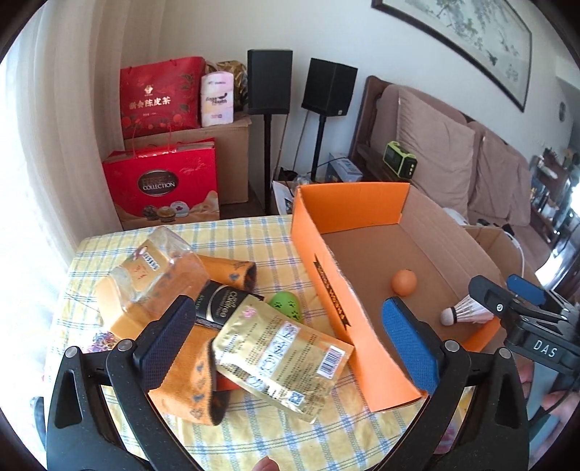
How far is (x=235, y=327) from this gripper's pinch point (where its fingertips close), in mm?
109

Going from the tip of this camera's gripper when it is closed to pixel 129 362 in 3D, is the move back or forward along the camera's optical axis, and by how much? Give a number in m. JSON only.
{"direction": "back", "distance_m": 0.078}

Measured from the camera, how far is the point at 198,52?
625 millimetres

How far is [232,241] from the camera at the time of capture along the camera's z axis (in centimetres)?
34.7

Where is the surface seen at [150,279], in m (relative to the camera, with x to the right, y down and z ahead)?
(-0.131, 0.044, 0.182)

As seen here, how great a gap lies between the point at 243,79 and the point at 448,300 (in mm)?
830

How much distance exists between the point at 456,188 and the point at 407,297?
2.819ft

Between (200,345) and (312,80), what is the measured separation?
0.869 meters

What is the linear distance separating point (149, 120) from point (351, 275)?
599 mm

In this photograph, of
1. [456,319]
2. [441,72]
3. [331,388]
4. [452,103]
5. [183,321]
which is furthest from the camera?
[452,103]

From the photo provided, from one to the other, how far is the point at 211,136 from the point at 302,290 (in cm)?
48.4

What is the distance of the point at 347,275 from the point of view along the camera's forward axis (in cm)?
31.4

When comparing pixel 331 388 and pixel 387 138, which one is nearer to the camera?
pixel 331 388

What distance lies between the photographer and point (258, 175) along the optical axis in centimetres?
96.5

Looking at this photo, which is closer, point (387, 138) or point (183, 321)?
point (183, 321)

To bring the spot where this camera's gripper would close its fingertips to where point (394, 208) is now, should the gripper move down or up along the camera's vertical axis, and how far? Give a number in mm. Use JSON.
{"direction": "up", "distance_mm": 84}

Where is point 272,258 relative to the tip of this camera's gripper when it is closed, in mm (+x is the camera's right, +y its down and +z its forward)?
(-23, 2, 198)

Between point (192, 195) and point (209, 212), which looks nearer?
point (192, 195)

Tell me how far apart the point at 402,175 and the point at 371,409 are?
2.227 feet

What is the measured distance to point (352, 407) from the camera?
0.572ft

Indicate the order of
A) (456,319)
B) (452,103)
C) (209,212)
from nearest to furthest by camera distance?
1. (456,319)
2. (209,212)
3. (452,103)

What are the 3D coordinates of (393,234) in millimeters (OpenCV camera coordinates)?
(203, 1, 399)

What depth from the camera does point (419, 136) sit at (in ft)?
2.389

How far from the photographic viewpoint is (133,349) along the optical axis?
0.193 feet

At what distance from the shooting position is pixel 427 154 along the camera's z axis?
745mm

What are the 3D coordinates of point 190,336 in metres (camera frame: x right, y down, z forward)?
(-0.109, 0.114, 0.213)

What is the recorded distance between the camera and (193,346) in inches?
8.06
